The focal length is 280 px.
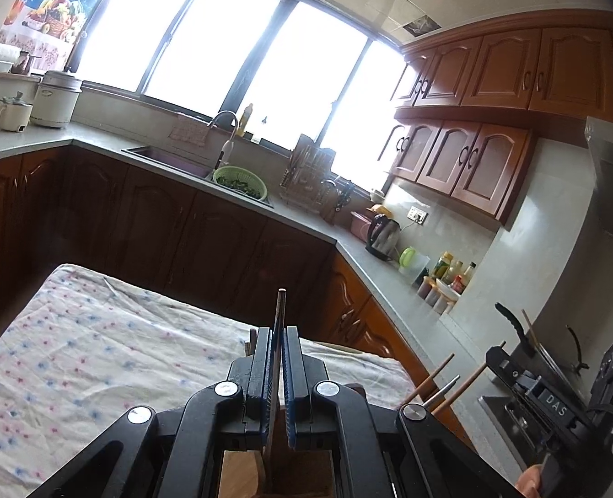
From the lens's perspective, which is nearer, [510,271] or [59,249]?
[510,271]

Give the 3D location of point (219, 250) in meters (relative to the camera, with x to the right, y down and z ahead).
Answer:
(-0.410, 0.007, 1.297)

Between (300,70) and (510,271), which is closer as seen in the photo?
(510,271)

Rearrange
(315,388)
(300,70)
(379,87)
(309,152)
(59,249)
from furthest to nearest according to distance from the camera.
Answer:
(379,87)
(300,70)
(309,152)
(59,249)
(315,388)

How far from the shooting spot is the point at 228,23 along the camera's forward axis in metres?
1.47

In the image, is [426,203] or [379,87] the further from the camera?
[379,87]

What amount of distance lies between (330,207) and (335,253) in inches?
17.99

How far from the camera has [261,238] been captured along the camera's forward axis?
131.9cm

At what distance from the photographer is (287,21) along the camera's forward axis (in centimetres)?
154.8

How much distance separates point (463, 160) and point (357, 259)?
27.34 inches

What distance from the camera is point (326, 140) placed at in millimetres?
1942

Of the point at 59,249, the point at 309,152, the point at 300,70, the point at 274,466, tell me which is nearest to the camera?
the point at 274,466

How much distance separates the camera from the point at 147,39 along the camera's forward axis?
4.412ft

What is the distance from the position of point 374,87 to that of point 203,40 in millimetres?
1298

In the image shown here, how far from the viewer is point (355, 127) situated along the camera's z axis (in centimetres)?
195.8

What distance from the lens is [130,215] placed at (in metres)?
1.12

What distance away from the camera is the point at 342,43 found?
1.70 meters

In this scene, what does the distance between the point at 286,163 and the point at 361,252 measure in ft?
2.48

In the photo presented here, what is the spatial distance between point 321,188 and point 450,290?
38.47 inches

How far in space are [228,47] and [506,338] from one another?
221.1 centimetres

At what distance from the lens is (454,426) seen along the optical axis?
49.1 cm

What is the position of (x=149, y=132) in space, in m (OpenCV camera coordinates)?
(-0.956, -0.751, 1.465)

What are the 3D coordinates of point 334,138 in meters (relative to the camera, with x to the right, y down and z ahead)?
(0.218, -0.802, 1.951)
